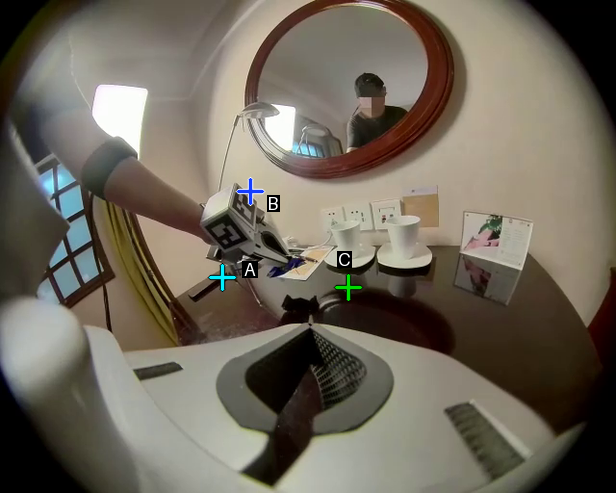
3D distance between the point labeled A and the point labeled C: 482 mm
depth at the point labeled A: 524 mm
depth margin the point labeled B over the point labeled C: 418 mm
